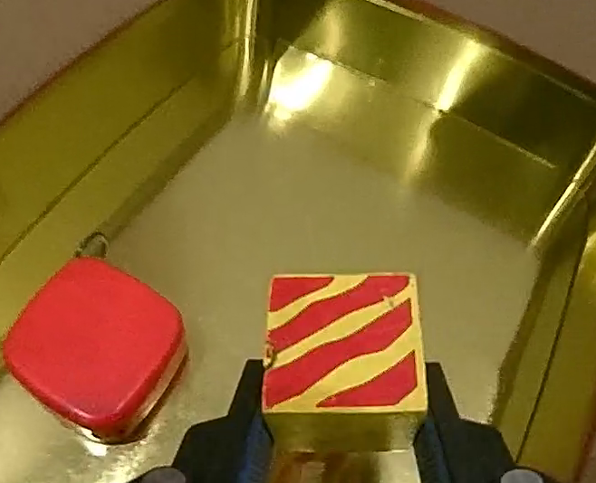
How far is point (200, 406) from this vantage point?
0.170m

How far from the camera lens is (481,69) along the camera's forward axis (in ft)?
0.725

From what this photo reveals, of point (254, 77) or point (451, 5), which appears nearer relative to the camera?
point (254, 77)

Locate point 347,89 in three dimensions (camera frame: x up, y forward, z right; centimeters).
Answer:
(7.2, 25.4, 2.3)

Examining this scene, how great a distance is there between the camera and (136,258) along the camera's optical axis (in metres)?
0.197

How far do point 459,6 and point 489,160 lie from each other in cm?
13.7

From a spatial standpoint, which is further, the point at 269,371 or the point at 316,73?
the point at 316,73

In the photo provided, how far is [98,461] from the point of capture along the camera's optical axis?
0.516 ft

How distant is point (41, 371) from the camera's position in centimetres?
14.7

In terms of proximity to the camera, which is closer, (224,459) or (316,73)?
(224,459)

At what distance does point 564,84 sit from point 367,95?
9.2 centimetres

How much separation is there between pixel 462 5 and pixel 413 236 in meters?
0.190

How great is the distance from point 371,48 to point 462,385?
15.3 centimetres

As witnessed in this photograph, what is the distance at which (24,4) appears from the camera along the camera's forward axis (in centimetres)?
29.1

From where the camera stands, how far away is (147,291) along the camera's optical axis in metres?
0.166

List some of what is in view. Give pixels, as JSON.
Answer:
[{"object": "gold tin box", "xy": [587, 183]}]

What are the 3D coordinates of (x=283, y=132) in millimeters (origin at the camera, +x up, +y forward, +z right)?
(47, 236, -6)

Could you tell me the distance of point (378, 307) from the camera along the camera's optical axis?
0.112 metres
